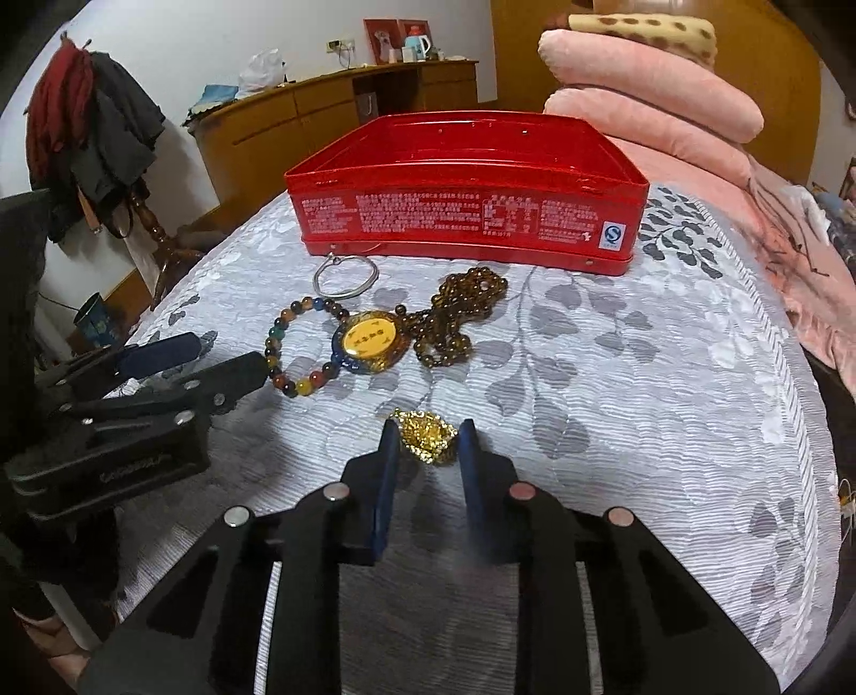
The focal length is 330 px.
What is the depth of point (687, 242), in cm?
21.9
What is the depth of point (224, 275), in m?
0.240
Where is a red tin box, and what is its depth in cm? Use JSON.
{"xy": [506, 186], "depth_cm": 16.8}
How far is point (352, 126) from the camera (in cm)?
147.7
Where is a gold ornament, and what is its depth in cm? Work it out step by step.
Position in the image: (426, 435)
Endpoints: (418, 458), (426, 411)
Span in the image = √((426 − 418)² + (458 − 411)²) = 48 px
True span ≈ 1.9 cm
Depth = focal length × true span ÷ span in the image = 330 × 1.9 ÷ 48 = 13.1 cm
